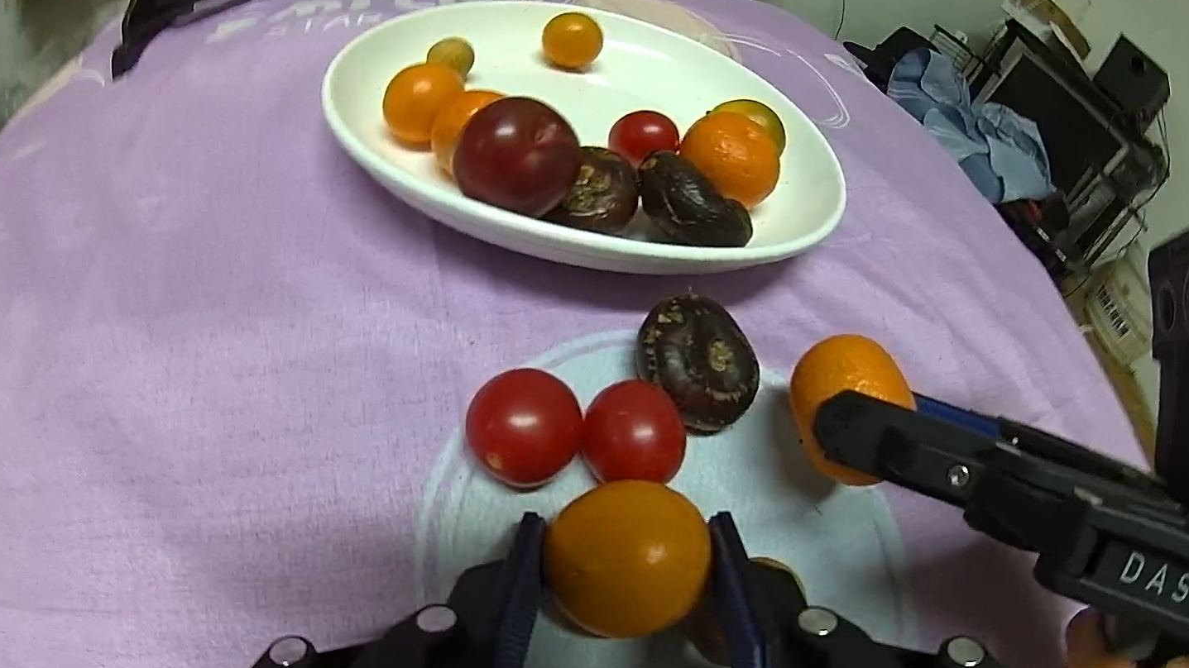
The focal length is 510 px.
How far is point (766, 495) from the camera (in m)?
0.157
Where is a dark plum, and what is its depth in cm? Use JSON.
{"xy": [515, 156], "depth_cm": 12.8}
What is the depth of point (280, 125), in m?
0.182
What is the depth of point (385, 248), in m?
0.162
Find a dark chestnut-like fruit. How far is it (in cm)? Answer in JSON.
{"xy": [697, 363], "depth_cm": 15.0}
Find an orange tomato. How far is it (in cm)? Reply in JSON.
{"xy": [625, 559], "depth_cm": 10.0}
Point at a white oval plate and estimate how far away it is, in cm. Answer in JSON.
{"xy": [807, 235], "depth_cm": 17.7}
